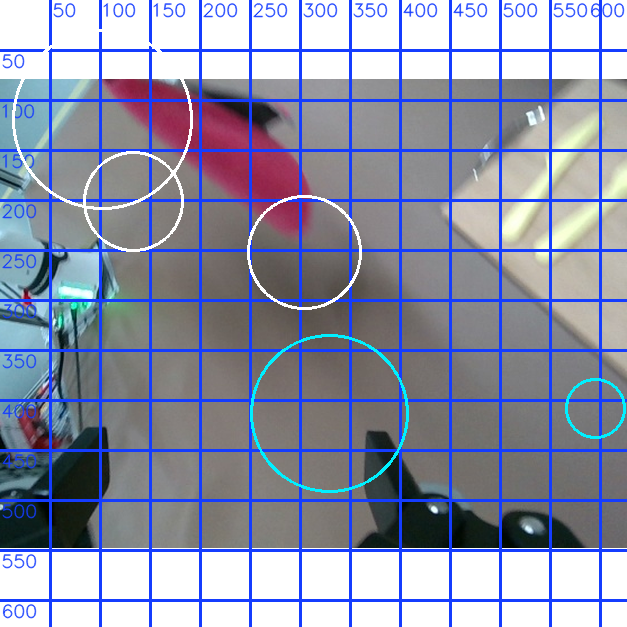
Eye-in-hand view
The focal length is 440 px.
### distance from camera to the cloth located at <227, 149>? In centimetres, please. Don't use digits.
Forty-three centimetres.

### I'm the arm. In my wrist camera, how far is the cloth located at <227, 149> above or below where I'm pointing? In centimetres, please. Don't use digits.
Up sixteen centimetres.

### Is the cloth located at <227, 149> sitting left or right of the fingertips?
Left.

